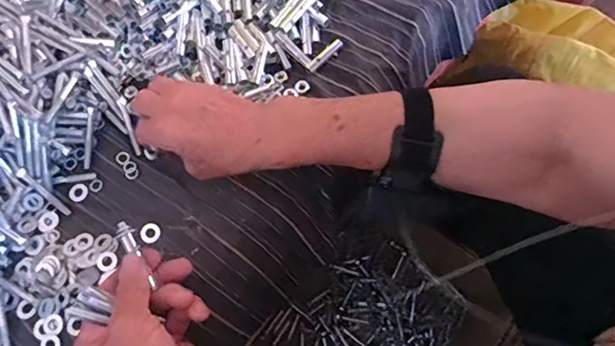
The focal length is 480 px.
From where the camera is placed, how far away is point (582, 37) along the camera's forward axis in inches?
30.17

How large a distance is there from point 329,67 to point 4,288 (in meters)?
0.35

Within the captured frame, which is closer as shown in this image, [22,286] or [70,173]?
[22,286]

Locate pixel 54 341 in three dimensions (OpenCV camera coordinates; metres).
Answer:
(-0.203, 0.135, 0.384)

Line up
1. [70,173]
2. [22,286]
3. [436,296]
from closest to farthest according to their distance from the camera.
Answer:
[22,286] → [70,173] → [436,296]

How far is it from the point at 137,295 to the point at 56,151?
0.582 feet

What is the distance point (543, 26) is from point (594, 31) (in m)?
0.07

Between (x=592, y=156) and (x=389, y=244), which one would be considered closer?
(x=592, y=156)

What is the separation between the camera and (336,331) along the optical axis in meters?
0.79

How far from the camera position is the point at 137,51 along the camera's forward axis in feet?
1.52

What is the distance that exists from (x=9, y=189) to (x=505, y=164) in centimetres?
41.6

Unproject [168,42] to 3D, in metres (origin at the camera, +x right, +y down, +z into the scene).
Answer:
(-0.138, -0.129, 0.465)

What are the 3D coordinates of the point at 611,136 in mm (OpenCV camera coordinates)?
(198, -24, 319)

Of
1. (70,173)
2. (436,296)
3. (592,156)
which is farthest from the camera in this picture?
(436,296)

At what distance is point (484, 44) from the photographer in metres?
0.76

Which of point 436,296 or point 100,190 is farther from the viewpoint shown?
point 436,296

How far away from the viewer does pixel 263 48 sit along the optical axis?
18.32 inches

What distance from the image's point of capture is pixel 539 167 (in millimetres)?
348

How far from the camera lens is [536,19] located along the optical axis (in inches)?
31.06

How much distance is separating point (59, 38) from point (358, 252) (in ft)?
1.87

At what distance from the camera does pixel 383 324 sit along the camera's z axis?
31.41 inches

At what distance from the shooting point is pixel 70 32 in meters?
0.45
